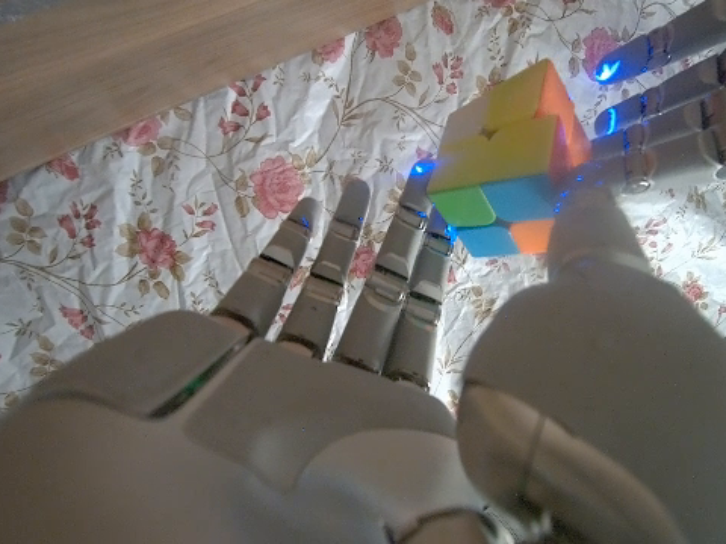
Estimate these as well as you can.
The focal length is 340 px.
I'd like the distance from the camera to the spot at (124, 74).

approx. 36.0 centimetres

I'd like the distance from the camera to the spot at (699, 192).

approx. 61.4 centimetres

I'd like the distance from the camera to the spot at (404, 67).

approx. 53.3 centimetres

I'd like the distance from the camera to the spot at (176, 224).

approx. 51.5 centimetres

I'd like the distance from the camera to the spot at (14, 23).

approx. 24.7 centimetres

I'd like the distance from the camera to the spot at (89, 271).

approx. 50.7 centimetres

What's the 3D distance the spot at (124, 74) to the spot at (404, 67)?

approx. 36.6 centimetres

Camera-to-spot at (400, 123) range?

approx. 54.0 centimetres

